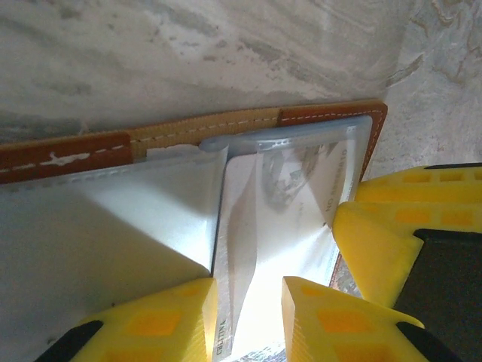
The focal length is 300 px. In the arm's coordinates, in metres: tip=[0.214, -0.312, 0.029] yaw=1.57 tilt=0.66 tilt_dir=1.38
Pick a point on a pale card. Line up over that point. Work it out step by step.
Pale card: pixel (245, 219)
Going straight down, the gripper lands at: (240, 283)
Gap right in the picture ≈ 0.003 m
Gap up in the picture ≈ 0.026 m
Picture right, in the arm's axes = (cos(yaw), sin(yaw)) = (cos(1.57), sin(1.57)) = (0.001, 1.000)
Picture up, in the arm's axes = (-sin(yaw), cos(yaw)) = (-1.000, 0.001)
Move = gap right × picture right + gap up × picture up = 0.003 × (0.001, 1.000) + 0.026 × (-1.000, 0.001) = (-0.026, 0.003) m
Target = tip + move = (0.214, -0.312) + (-0.026, 0.003) = (0.188, -0.309) m
Length of the move = √((-0.026)² + 0.003²) = 0.026 m
Lined up to begin with (within 0.02 m)? 0.026 ≥ 0.02, so no
